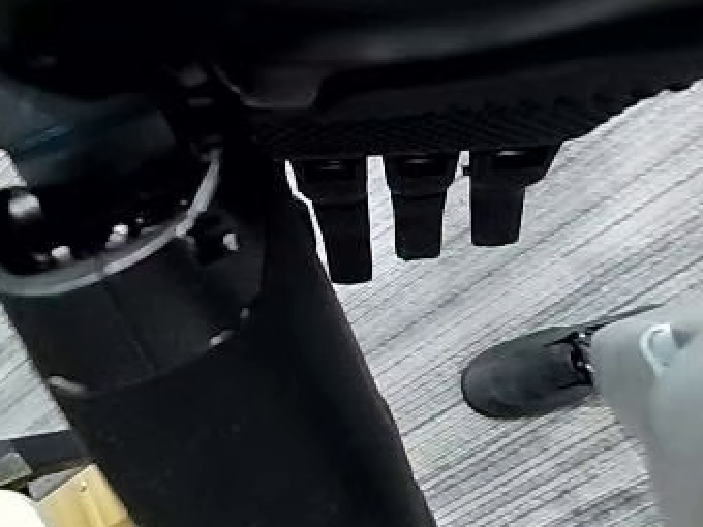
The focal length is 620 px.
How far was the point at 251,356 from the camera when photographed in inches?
2.63

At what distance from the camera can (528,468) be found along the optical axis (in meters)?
0.558

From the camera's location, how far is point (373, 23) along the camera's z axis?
52 mm

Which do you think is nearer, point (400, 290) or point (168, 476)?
point (168, 476)

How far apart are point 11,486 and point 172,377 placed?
38.7cm

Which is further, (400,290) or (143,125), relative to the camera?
(400,290)

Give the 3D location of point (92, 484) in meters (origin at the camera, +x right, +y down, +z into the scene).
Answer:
(-0.237, 0.201, 0.548)

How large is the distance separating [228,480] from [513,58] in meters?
0.054

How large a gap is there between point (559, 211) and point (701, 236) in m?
0.118

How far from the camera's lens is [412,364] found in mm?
602

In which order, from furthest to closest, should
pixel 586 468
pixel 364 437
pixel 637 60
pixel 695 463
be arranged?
1. pixel 586 468
2. pixel 695 463
3. pixel 364 437
4. pixel 637 60

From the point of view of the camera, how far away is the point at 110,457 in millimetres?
71

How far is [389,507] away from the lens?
0.083 metres

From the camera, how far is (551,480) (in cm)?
55.0

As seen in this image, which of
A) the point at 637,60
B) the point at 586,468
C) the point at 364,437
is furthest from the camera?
the point at 586,468

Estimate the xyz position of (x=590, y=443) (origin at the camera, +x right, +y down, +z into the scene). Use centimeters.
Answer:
(21.1, 15.9, 54.5)

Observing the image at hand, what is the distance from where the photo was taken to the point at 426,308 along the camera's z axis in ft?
1.981

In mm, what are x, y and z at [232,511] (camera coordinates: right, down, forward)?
(-15, 30, 73)

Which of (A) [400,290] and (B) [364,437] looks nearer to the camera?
(B) [364,437]

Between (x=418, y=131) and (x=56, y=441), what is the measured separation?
45.2 cm

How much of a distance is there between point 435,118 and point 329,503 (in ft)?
0.157

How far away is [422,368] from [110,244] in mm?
554

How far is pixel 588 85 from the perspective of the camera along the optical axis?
2.40 inches
